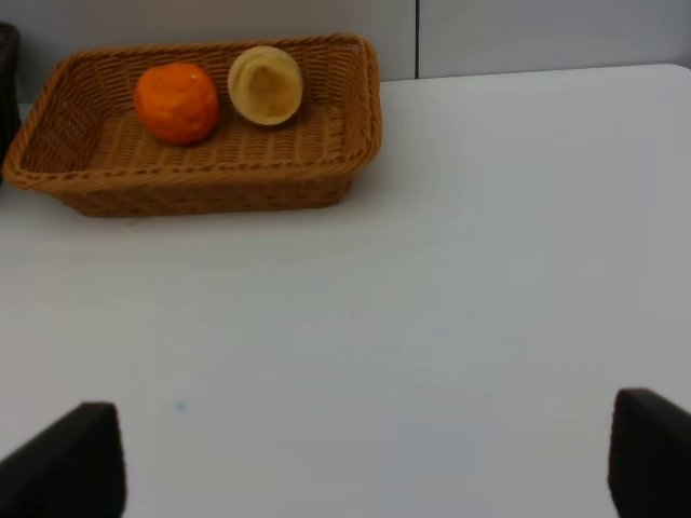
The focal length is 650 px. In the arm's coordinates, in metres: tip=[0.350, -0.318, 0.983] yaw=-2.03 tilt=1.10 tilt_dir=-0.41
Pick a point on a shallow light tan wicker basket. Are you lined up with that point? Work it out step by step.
Shallow light tan wicker basket: pixel (193, 194)
Where the gripper would land if it went straight down: below the picture
Offset right in the picture ≈ -0.147 m
Offset up in the picture ≈ 0.328 m
Picture right, in the arm's axes = (cos(yaw), sin(yaw)) = (cos(-2.03), sin(-2.03)) = (-0.443, -0.896)
Picture up, in the arm's axes = (-sin(yaw), cos(yaw)) = (0.896, -0.443)
Move = offset right × picture right + offset up × picture up = -0.147 × (-0.443, -0.896) + 0.328 × (0.896, -0.443) = (0.359, -0.014) m
Target = tip + move = (0.350, -0.318) + (0.359, -0.014) = (0.709, -0.332) m
Length of the move = √(0.359² + (-0.014)²) = 0.359 m
Lined up (within 0.02 m)? 0.359 ≥ 0.02, so no
